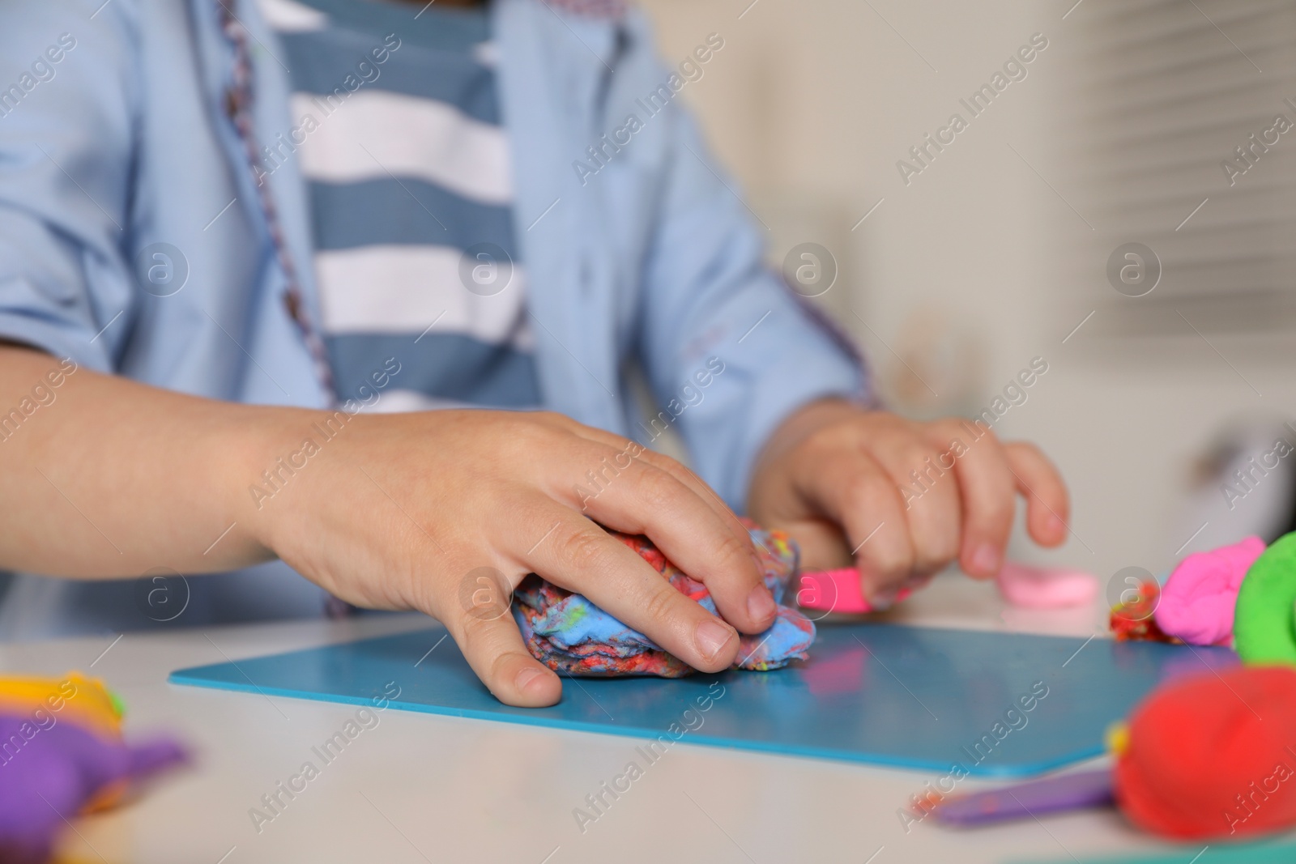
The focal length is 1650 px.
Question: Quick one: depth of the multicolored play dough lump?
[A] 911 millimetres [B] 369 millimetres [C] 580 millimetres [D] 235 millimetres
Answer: B

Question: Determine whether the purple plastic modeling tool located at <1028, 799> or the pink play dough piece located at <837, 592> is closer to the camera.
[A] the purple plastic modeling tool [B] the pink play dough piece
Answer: A

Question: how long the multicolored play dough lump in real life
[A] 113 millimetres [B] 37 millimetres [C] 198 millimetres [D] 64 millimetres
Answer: D

